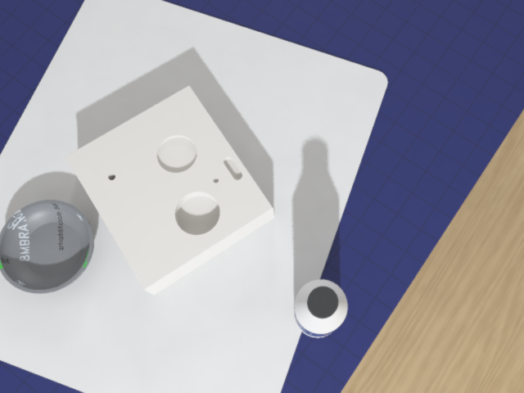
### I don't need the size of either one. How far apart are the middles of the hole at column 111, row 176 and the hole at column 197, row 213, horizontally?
about 110 mm

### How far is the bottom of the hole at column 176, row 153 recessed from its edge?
about 5 mm

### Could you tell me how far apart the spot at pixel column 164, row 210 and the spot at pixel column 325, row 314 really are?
about 230 mm

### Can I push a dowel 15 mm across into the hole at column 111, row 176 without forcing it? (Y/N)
N

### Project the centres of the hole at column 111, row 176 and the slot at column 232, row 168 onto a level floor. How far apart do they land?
about 140 mm

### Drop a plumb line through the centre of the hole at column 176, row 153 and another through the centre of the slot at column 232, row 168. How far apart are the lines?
about 68 mm

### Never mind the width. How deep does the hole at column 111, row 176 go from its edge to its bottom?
about 15 mm

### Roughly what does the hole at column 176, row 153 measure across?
about 47 mm

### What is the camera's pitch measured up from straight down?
about 17°

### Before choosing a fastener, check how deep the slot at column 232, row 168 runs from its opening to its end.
about 6 mm

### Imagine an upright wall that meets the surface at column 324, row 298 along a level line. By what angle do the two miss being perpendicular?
about 0°

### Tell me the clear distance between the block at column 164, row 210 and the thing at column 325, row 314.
about 97 mm

